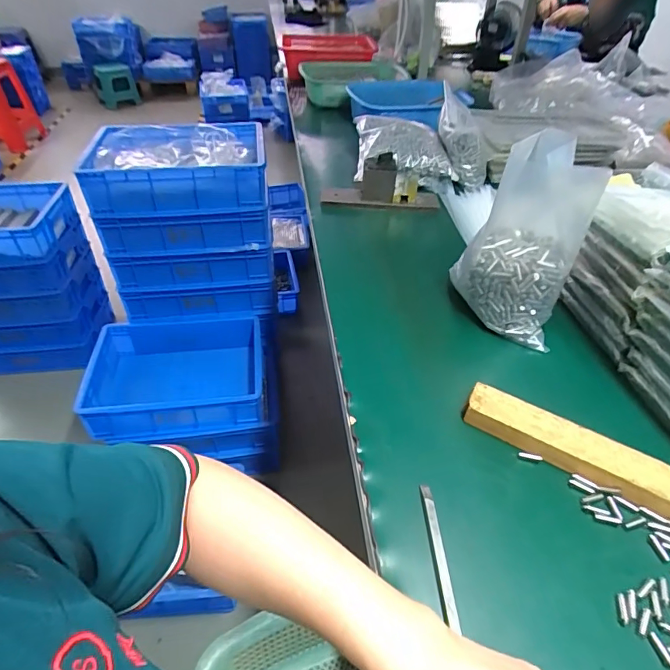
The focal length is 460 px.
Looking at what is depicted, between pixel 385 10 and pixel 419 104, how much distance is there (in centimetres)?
65.4

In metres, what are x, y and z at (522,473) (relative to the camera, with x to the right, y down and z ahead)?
(0.174, 0.128, 0.431)

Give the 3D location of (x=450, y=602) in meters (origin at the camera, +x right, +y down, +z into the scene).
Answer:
(0.084, 0.195, 0.339)

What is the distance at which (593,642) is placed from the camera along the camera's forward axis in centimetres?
32.8

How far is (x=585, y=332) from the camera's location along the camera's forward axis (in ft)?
2.003

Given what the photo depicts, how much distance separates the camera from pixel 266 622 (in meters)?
0.389

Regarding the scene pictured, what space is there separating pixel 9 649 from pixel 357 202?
76.2cm

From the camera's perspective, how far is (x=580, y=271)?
56.8 cm

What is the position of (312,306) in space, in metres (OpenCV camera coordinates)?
(-0.087, -0.109, 1.763)

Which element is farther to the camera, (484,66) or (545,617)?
(484,66)

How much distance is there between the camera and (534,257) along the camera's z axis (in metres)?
0.538

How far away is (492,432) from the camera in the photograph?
1.482ft

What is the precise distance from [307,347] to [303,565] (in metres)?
1.399

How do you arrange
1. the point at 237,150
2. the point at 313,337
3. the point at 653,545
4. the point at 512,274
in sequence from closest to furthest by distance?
1. the point at 653,545
2. the point at 512,274
3. the point at 237,150
4. the point at 313,337

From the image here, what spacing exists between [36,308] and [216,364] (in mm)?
557

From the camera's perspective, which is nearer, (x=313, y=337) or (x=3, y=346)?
(x=3, y=346)

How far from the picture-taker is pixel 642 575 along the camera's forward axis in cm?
36.2

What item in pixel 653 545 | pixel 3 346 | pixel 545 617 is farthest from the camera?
pixel 3 346

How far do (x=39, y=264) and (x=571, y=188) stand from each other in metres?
1.304

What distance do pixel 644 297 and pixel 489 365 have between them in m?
0.188

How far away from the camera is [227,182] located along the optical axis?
102.2 cm

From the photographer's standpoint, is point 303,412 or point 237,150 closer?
point 237,150

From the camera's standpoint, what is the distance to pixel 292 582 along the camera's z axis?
0.272 meters
